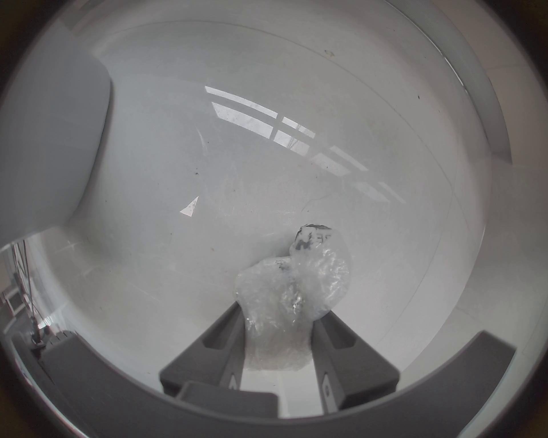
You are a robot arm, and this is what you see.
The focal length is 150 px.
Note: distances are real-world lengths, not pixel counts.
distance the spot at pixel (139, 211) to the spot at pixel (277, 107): 13.2 cm
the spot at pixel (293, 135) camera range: 9.9 cm
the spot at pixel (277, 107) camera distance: 9.4 cm
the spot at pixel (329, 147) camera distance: 10.4 cm
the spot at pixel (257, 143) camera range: 9.6 cm
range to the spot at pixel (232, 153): 9.5 cm
